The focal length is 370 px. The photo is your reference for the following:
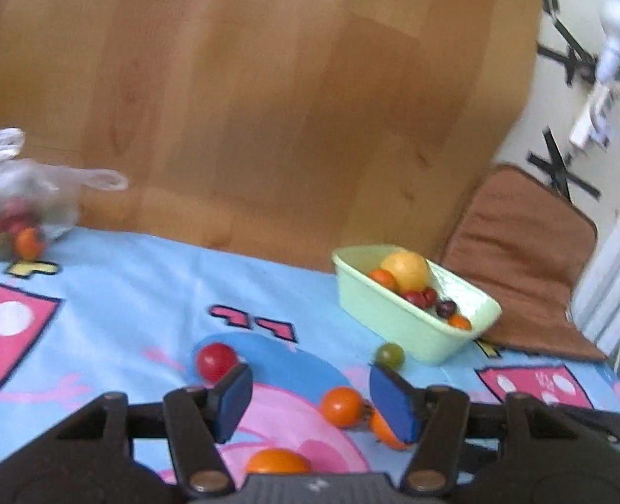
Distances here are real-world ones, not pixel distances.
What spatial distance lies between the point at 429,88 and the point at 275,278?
0.974 ft

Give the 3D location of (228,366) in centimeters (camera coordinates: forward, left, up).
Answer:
(23.3, 5.5, -7.5)

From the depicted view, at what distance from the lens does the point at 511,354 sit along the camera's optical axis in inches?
16.01

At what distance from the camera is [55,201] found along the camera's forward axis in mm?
308

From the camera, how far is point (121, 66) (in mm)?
351

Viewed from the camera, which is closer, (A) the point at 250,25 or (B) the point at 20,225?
(B) the point at 20,225

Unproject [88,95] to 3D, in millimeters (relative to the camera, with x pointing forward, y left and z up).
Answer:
(359, 267, 196)

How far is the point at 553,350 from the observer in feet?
1.407

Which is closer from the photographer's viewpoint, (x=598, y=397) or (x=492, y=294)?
(x=598, y=397)

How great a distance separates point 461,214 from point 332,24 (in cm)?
32.4

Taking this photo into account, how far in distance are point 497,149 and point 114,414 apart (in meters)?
0.537

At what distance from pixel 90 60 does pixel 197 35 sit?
0.440 ft

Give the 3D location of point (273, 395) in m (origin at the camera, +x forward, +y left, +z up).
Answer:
(0.245, 0.026, -0.101)

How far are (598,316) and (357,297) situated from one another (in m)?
0.643

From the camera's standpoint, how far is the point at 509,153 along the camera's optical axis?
48.7 centimetres

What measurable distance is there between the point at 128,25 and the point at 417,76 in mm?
347

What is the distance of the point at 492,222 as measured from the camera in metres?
0.516

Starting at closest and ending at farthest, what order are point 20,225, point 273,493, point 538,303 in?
1. point 273,493
2. point 20,225
3. point 538,303

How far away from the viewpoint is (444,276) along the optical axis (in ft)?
1.532

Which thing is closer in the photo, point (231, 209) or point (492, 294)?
point (231, 209)

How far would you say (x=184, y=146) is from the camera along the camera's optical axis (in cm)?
41.3

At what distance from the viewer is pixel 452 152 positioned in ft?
1.519

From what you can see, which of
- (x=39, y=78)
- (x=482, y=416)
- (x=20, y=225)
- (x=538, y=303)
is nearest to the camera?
(x=482, y=416)
